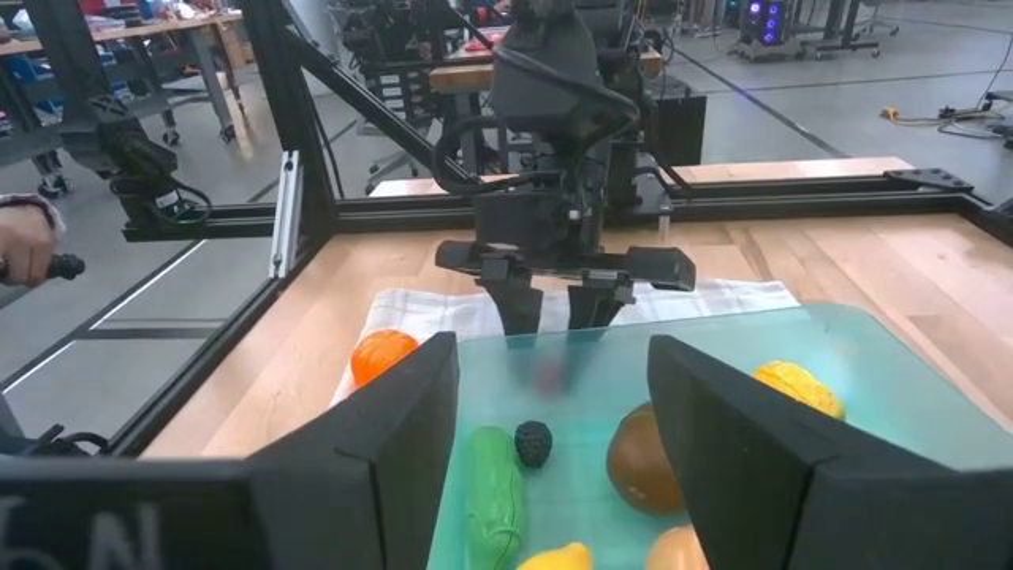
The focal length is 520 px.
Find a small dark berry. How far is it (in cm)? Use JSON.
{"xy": [532, 436], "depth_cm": 30.5}
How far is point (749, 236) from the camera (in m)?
0.543
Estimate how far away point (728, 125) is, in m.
3.623
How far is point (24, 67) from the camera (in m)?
3.407
